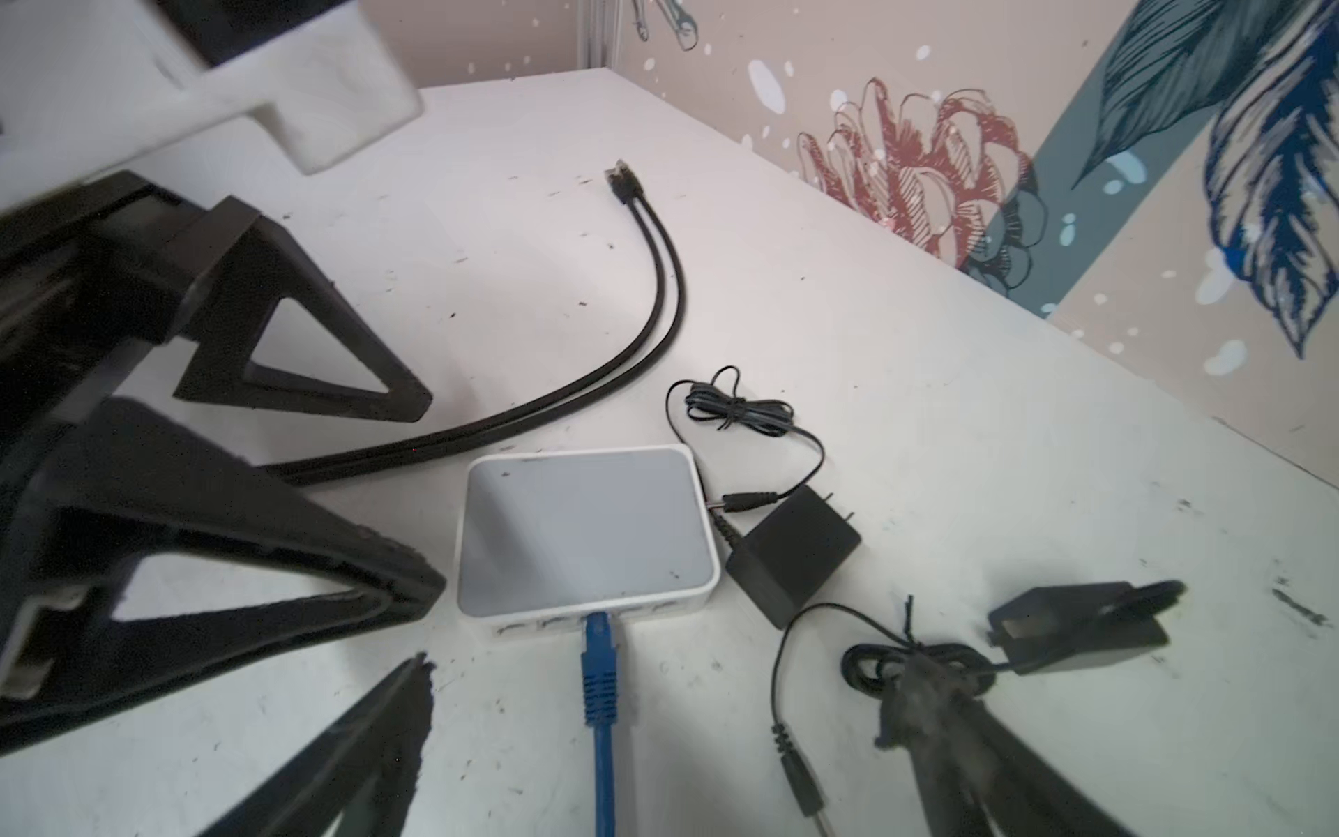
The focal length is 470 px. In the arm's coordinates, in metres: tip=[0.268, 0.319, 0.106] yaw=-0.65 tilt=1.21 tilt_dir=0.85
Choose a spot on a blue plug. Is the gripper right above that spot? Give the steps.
Blue plug: pixel (597, 658)
Going straight down, the gripper lands at: (615, 755)
Offset right in the picture ≈ -0.009 m
Offset up in the picture ≈ 0.027 m
Picture right, in the arm's axes = (cos(yaw), sin(yaw)) = (cos(-0.65), sin(-0.65)) = (0.796, -0.605)
Picture up, in the arm's axes = (-sin(yaw), cos(yaw)) = (0.605, 0.796)
Move = offset right × picture right + offset up × picture up = -0.009 × (0.796, -0.605) + 0.027 × (0.605, 0.796) = (0.009, 0.027) m
Target = tip + move = (0.268, 0.319) + (0.009, 0.027) = (0.277, 0.346) m
Distance to move = √(0.009² + 0.027²) = 0.028 m
Lined up (within 0.02 m)? 0.028 ≥ 0.02, so no
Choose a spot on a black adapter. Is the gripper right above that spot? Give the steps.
Black adapter: pixel (802, 542)
Going straight down, the gripper lands at: (615, 755)
Offset right in the picture ≈ 0.075 m
Offset up in the picture ≈ 0.070 m
Picture right, in the arm's axes = (cos(yaw), sin(yaw)) = (cos(-0.65), sin(-0.65)) = (0.796, -0.605)
Picture up, in the arm's axes = (-sin(yaw), cos(yaw)) = (0.605, 0.796)
Move = offset right × picture right + offset up × picture up = 0.075 × (0.796, -0.605) + 0.070 × (0.605, 0.796) = (0.102, 0.010) m
Target = tip + move = (0.268, 0.319) + (0.102, 0.010) = (0.370, 0.329) m
Distance to move = √(0.102² + 0.010²) = 0.102 m
Lined up (within 0.02 m)? 0.102 ≥ 0.02, so no
